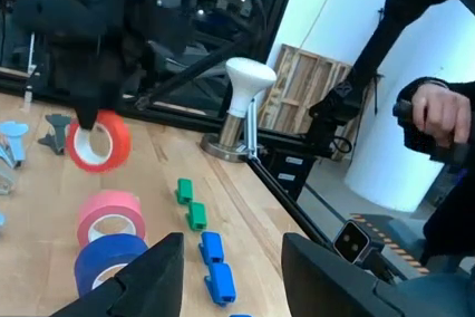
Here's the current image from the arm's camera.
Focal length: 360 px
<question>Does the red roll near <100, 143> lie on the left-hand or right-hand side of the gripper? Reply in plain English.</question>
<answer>Left.</answer>
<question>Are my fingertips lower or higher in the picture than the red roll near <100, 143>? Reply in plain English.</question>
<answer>In the picture, the fingertips appear lower than the red roll near <100, 143>.</answer>
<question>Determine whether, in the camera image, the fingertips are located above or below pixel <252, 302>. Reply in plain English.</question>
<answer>The fingertips appear above pixel <252, 302> in the camera image.</answer>
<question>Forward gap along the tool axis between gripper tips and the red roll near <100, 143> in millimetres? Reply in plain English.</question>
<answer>The red roll near <100, 143>: 289mm.</answer>
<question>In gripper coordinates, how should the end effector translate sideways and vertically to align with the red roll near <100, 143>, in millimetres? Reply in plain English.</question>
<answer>It's 118mm to the left and 36mm down in the gripper's frame.</answer>
